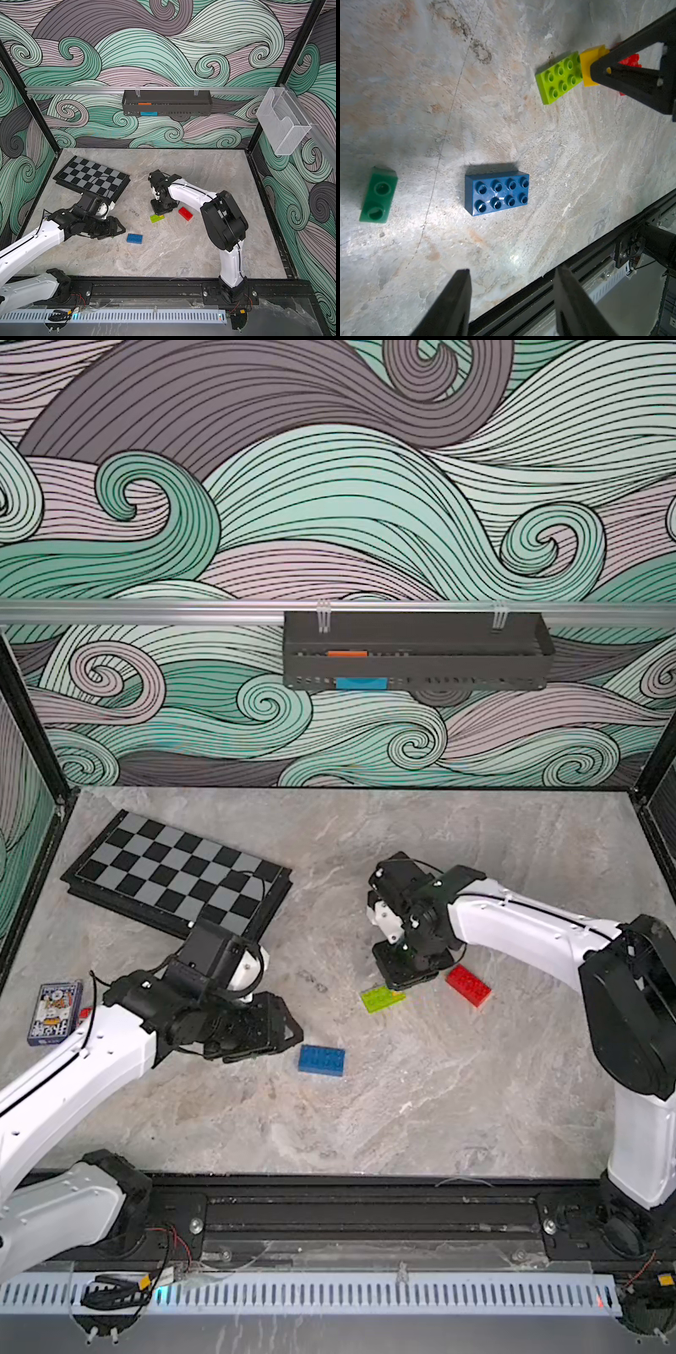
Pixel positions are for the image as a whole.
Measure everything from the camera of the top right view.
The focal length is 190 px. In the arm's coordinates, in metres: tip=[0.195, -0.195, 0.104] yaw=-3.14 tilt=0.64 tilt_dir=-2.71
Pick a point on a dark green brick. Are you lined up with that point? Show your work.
Dark green brick: at (379, 194)
Going straight down, the gripper lands at: (452, 209)
Offset right in the image ≈ -0.052 m
Offset up in the image ≈ 0.030 m
Image right, in the arm's axes = (cos(yaw), sin(yaw)) = (cos(-3.14), sin(-3.14)) = (-1.000, -0.002)
Image up, in the arm's axes = (-sin(yaw), cos(yaw)) = (0.002, -1.000)
Move = offset right × image right + offset up × image up = -0.052 × (-1.000, -0.002) + 0.030 × (0.002, -1.000) = (0.052, -0.030) m
Target = tip + move = (0.195, -0.195) + (0.052, -0.030) = (0.247, -0.225) m
Distance to move = √(0.052² + (-0.030)²) = 0.060 m
Lined up (within 0.02 m)? 0.060 ≥ 0.02, so no
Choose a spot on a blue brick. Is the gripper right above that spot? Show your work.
Blue brick: at (497, 192)
Going straight down, the gripper lands at: (452, 209)
Offset right in the image ≈ 0.037 m
Offset up in the image ≈ 0.014 m
Image right, in the arm's axes = (cos(yaw), sin(yaw)) = (cos(-3.14), sin(-3.14)) = (-1.000, -0.002)
Image up, in the arm's axes = (-sin(yaw), cos(yaw)) = (0.002, -1.000)
Move = offset right × image right + offset up × image up = 0.037 × (-1.000, -0.002) + 0.014 × (0.002, -1.000) = (-0.037, -0.014) m
Target = tip + move = (0.195, -0.195) + (-0.037, -0.014) = (0.158, -0.209) m
Distance to move = √((-0.037)² + (-0.014)²) = 0.040 m
Lined up (within 0.02 m)? 0.040 ≥ 0.02, so no
